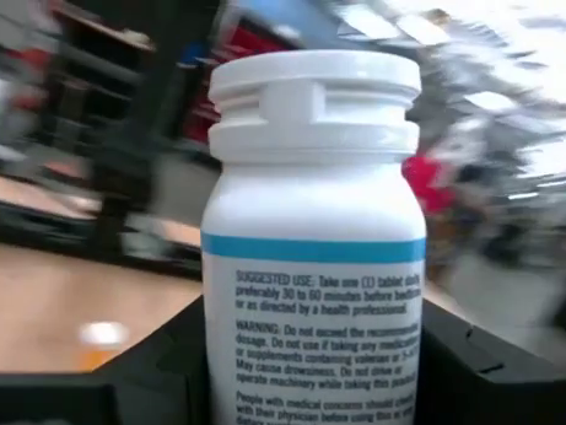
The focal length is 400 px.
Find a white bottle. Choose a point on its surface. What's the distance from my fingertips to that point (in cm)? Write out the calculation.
Where the fingertips would meet: at (299, 290), depth ≈ 10.9 cm
White bottle: at (314, 233), depth ≈ 5.8 cm
Ahead = object depth - fingertip depth = 5.8 - 10.9 = -5.1 cm
Right of the fingertips ≈ -0.3 cm
Down from the fingertips ≈ -1.7 cm
Distance = √(ahead² + right² + down²) = √((-5.1)² + (-0.3)² + (-1.7)²) = 5.4 cm
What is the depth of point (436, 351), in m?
0.067
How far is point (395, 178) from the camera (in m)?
0.065
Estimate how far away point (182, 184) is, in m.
3.594
